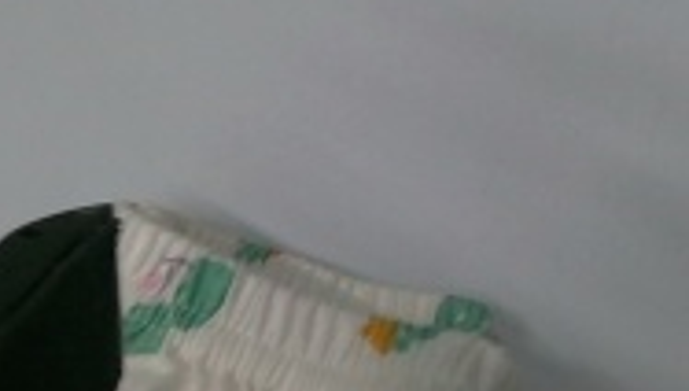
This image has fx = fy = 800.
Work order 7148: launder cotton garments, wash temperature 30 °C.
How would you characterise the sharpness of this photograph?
The photograph is somewhat blurry and lacks fine detail.
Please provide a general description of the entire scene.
A white fabric item with a gathered edge and a green and orange printed pattern lies against a plain, pale grey surface. A dark object is visible at the lower left, beside the fabric. The upper part of the view is empty.
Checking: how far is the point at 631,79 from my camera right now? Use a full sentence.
Along the camera's viewing axis, the point at 631,79 is 19 cm out.
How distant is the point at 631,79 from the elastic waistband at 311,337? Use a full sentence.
Taking depth into account, the elastic waistband at 311,337 and the point at 631,79 are 10 cm apart.
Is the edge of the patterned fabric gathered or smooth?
Gathered
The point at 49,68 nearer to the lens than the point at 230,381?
No
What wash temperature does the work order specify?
30 °C
